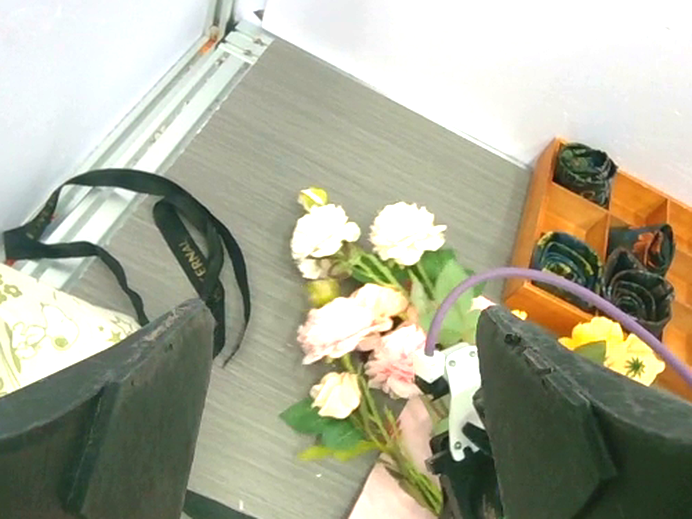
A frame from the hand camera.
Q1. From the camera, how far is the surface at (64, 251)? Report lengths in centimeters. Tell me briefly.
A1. 54.9 centimetres.

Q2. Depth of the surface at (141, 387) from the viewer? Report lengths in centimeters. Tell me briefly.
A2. About 10.0 centimetres.

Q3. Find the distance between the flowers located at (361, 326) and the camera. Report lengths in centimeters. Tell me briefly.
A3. Roughly 52.4 centimetres.

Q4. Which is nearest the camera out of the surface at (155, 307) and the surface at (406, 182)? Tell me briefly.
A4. Looks like the surface at (155, 307).

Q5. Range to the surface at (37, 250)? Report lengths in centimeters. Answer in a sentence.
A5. The surface at (37, 250) sits about 55.4 centimetres away.

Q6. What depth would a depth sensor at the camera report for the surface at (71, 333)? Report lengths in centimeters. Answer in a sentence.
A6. I'd estimate 41.2 centimetres.

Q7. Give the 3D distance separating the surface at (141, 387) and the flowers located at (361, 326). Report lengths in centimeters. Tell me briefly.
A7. About 42.8 centimetres apart.

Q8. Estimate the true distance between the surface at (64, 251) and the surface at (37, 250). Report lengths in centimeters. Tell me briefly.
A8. ~2.7 centimetres

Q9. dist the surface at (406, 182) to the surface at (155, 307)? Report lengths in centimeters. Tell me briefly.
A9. Looks like 33.2 centimetres.

